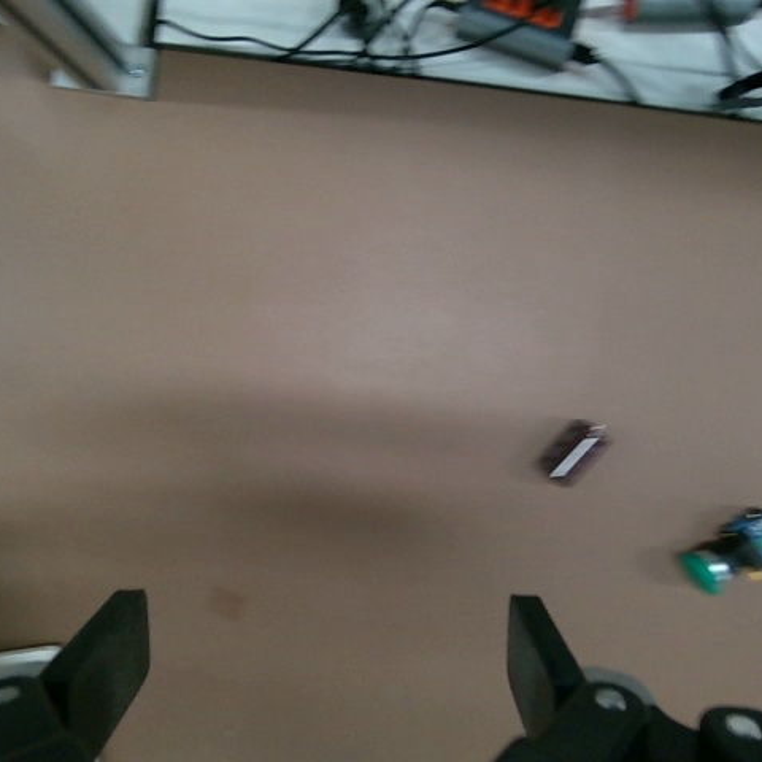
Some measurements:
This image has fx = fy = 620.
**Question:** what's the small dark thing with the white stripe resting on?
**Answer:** a plain brownish surface

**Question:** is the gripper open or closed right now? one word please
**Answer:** open

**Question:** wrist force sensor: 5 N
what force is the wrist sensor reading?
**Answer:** 5 N

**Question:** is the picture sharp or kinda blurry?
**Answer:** a bit blurry

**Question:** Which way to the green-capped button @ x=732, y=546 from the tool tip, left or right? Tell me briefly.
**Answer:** Right, I think.

